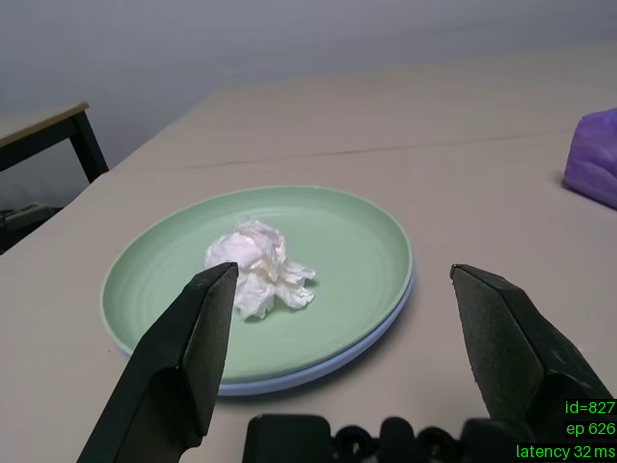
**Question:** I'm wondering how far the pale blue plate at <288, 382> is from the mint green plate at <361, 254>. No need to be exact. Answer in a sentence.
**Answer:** The Euclidean distance from the mint green plate at <361, 254> to the pale blue plate at <288, 382> measures 4 inches.

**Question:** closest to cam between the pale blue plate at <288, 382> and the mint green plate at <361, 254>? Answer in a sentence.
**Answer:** Weighing the pale blue plate at <288, 382> against the mint green plate at <361, 254> for camera distance, the nearer is the pale blue plate.

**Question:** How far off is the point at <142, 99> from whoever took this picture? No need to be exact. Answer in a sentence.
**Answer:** From the look of it, the point at <142, 99> is 58 inches from the camera.

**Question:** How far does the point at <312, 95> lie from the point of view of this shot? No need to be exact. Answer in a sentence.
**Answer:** From the look of it, the point at <312, 95> is 29 inches from the camera.

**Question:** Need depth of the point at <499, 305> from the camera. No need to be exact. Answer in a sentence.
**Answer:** In camera coordinates, the point at <499, 305> has a depth of 3 inches.

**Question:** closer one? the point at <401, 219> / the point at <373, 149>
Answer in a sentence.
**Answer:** From the camera's viewpoint, the closer of the point at <401, 219> and the point at <373, 149> is the point at <401, 219>.

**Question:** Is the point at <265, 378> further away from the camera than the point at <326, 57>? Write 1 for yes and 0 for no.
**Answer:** 0

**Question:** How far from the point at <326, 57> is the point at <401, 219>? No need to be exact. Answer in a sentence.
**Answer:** A straight line from the point at <401, 219> to the point at <326, 57> would be 48 inches long.

